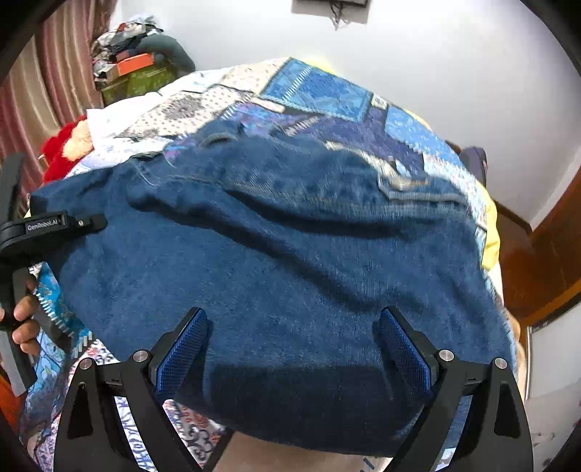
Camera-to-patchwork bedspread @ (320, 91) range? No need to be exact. Around 46 centimetres.
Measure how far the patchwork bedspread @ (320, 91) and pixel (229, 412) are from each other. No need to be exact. Around 61 centimetres.
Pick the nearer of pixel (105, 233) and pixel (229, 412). Pixel (229, 412).
